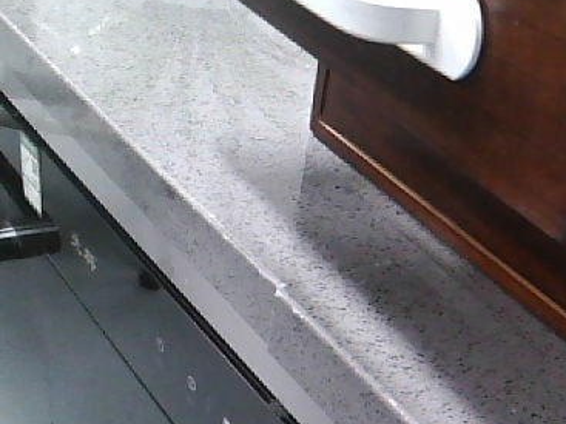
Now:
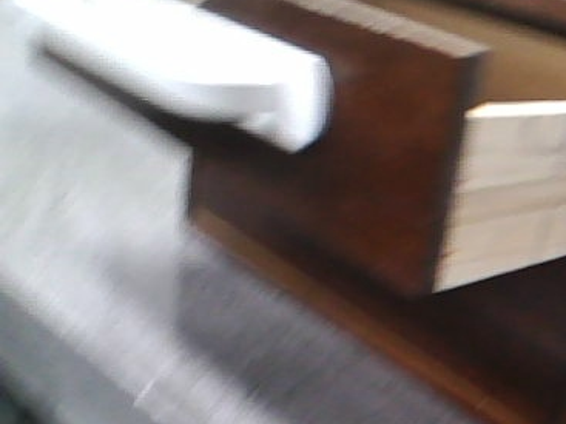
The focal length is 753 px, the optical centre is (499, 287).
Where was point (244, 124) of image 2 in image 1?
[405, 46]
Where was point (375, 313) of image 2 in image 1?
[494, 240]
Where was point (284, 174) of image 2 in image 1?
[436, 102]
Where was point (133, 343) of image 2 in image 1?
[270, 244]
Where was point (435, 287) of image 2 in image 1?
out of view
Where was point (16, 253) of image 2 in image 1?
[164, 146]
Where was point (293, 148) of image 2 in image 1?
[451, 77]
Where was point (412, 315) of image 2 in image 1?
[532, 246]
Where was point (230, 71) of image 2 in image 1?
out of view
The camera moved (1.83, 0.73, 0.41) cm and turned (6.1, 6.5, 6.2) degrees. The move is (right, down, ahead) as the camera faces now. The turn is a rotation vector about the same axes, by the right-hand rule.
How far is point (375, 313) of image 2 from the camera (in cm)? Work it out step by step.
Match in image 1: (494, 240)
Lens distortion: small
Without the rotation = (494, 240) rotated by (-6.1, -6.5, -6.2) degrees = (408, 326)
Disparity in x = 408 - 375 = 33 px
Pixels from centre = 408 - 499 = -91 px
Depth = (focal length * move right - pixels from centre * move ahead) / disparity = (753 * 1.83 - (-91) * 0.41) / 33 = (1377.99 - (-37.31)) / 33 = 1415.3 / 33 = 42.9 cm
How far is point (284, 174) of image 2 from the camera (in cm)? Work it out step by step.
Match in image 1: (436, 102)
Lens distortion: small
Without the rotation = (436, 102) rotated by (-6.1, -6.5, -6.2) degrees = (336, 195)
Disparity in x = 336 - 284 = 52 px
Pixels from centre = 336 - 499 = -163 px
Depth = (focal length * move right - pixels from centre * move ahead) / disparity = (753 * 1.83 - (-163) * 0.41) / 52 = (1377.99 - (-66.83)) / 52 = 1444.82 / 52 = 27.8 cm
